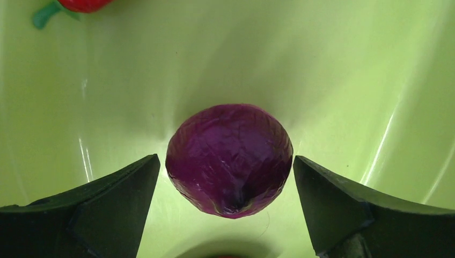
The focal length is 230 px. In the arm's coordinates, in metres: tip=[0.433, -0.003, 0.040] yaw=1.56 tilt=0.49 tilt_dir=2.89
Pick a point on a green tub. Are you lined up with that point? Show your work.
Green tub: at (342, 64)
Where the gripper would land: (225, 160)
Offset right in the picture ≈ 0.082 m
Offset up in the picture ≈ 0.057 m
Picture right, in the arm's axes = (cos(yaw), sin(yaw)) = (cos(1.56), sin(1.56)) = (0.011, 1.000)
Picture up, in the arm's axes = (-sin(yaw), cos(yaw)) = (-1.000, 0.011)
Move = offset right * picture right + offset up * picture up = 0.082 * (0.011, 1.000) + 0.057 * (-1.000, 0.011) = (-0.056, 0.083) m
New position = tip + move = (0.433, -0.003) + (-0.056, 0.083) = (0.377, 0.080) m
Length of the move = sqrt((-0.056)^2 + 0.083^2) = 0.100 m
Lined up (within 0.02 m)? 0.100 >= 0.02, so no
